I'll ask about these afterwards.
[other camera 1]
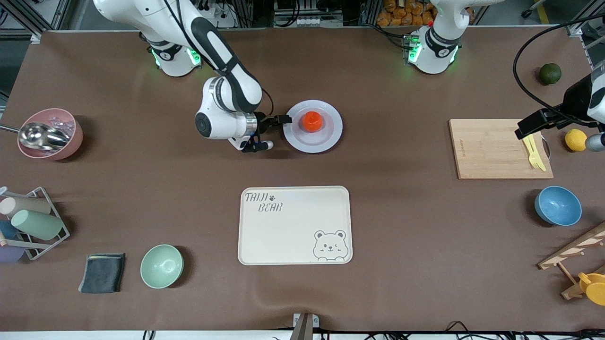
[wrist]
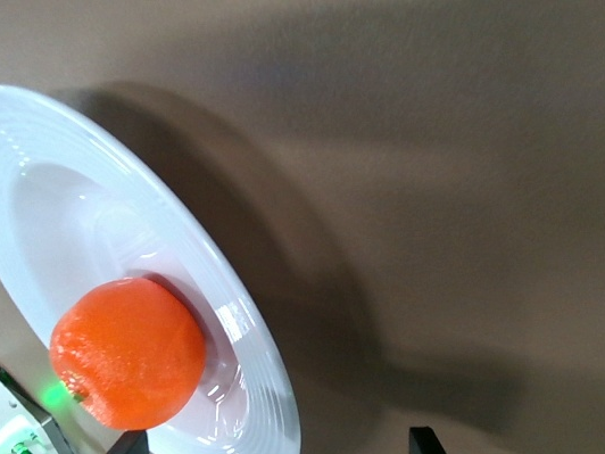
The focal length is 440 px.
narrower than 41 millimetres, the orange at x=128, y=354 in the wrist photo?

No.

